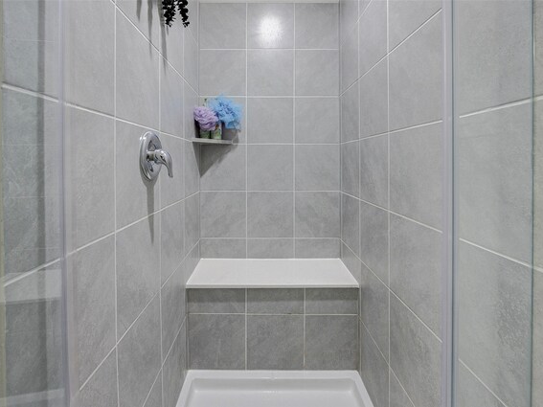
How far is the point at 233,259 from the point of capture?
2027 mm

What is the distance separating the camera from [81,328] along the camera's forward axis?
0.65m

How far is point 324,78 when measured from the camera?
198 centimetres

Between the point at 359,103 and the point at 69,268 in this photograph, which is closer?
the point at 69,268

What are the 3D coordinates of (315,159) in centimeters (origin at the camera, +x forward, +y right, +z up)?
(200, 26, 26)

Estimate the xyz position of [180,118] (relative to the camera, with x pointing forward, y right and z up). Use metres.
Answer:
(1.48, -0.39, 0.37)

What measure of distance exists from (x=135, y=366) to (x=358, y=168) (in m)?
1.18

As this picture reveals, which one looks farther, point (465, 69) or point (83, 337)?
point (83, 337)

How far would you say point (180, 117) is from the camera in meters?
1.48

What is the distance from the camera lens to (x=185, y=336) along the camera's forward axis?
158 cm

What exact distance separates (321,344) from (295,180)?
0.90m

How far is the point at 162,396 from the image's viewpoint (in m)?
1.19

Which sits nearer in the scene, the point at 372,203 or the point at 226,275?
the point at 372,203

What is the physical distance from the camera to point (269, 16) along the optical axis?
198cm

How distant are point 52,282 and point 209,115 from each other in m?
1.44

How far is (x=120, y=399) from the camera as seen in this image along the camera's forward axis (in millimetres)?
829

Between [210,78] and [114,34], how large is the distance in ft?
4.02

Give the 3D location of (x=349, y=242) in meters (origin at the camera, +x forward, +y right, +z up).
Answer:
(1.80, 0.41, -0.21)

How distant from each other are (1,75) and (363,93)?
1.37 metres

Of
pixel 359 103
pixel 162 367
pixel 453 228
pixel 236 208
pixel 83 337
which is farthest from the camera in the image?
pixel 236 208

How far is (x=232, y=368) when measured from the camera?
5.42ft

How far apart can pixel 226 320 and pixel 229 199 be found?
2.27 ft

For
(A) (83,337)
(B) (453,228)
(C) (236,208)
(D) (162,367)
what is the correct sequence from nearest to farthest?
(B) (453,228), (A) (83,337), (D) (162,367), (C) (236,208)
